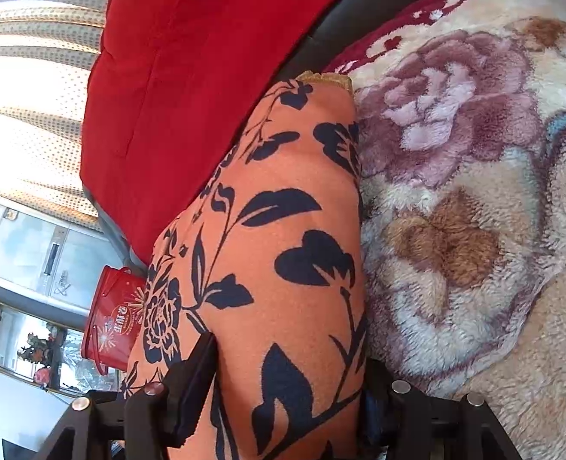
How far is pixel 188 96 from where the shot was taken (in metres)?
0.409

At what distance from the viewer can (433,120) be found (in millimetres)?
117

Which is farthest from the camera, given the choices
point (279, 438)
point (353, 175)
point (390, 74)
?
point (390, 74)

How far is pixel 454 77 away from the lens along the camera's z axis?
112 mm

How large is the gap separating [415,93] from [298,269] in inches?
5.36

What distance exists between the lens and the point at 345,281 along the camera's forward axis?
0.301ft

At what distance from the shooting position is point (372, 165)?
0.140 m

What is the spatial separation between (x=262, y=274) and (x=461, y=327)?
7.5 centimetres

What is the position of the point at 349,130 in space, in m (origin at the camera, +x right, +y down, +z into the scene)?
(0.038, -0.057, 0.139)

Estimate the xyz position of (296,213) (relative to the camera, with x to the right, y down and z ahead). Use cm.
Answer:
(0.5, -0.7, 10.3)

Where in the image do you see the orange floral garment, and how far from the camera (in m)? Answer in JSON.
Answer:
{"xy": [283, 243], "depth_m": 0.098}

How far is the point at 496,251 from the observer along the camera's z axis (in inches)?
2.72

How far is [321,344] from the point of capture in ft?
0.258

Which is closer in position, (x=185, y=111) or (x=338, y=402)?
(x=338, y=402)

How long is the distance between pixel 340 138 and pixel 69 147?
3.748ft

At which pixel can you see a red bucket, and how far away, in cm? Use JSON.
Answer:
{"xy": [115, 320], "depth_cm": 63.4}

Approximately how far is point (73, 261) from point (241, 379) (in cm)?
141.3

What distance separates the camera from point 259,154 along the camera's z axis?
13.1 cm
